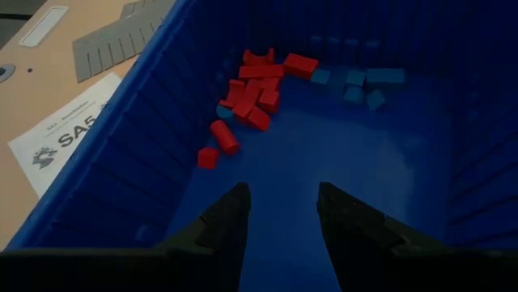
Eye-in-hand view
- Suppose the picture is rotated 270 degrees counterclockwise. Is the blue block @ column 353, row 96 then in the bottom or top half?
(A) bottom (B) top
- A
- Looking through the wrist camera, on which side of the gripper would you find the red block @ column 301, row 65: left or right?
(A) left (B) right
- B
